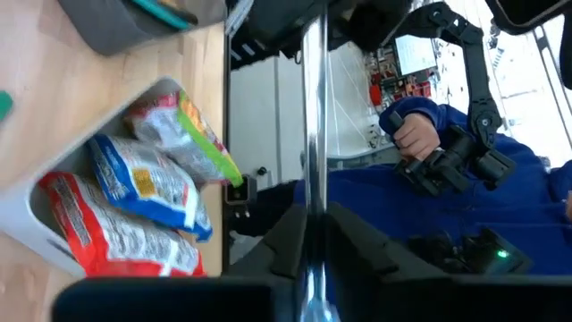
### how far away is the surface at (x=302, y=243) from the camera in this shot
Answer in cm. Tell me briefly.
The distance from the camera to the surface at (x=302, y=243) is 7.4 cm.

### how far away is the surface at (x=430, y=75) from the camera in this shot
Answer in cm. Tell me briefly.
The distance from the camera to the surface at (x=430, y=75) is 437.5 cm.

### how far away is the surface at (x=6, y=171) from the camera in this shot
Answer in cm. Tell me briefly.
The distance from the camera to the surface at (x=6, y=171) is 24.0 cm.

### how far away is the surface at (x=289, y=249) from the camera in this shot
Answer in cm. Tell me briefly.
The distance from the camera to the surface at (x=289, y=249) is 6.9 cm.

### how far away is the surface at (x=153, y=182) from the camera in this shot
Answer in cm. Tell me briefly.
The distance from the camera to the surface at (x=153, y=182) is 25.5 cm.

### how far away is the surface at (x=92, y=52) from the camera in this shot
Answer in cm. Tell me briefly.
The distance from the camera to the surface at (x=92, y=52) is 32.1 cm.

